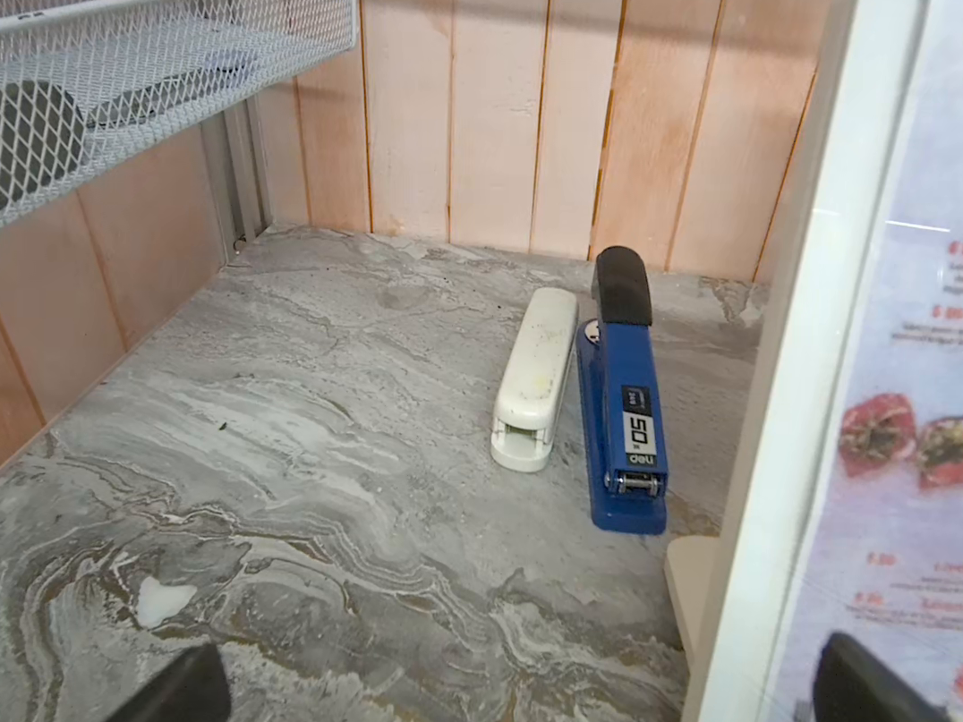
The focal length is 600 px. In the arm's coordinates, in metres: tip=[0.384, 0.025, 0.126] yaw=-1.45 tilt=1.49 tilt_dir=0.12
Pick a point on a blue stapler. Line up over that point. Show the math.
Blue stapler: at (613, 342)
Going straight down, the gripper lands: below the image
Gap right in the image: about 0.050 m
Gap up in the image: about 0.191 m
Image right, in the arm's axes = (cos(yaw), sin(yaw)) = (cos(-1.45), sin(-1.45)) = (0.121, -0.993)
Image up, in the arm's axes = (-sin(yaw), cos(yaw)) = (0.993, 0.121)
Move = gap right * image right + gap up * image up = 0.050 * (0.121, -0.993) + 0.191 * (0.993, 0.121) = (0.196, -0.027) m
New position = tip + move = (0.384, 0.025) + (0.196, -0.027) = (0.580, -0.002) m
Distance to move = sqrt(0.196^2 + (-0.027)^2) = 0.198 m
Already lined up (within 0.02 m)? 0.198 >= 0.02, so no
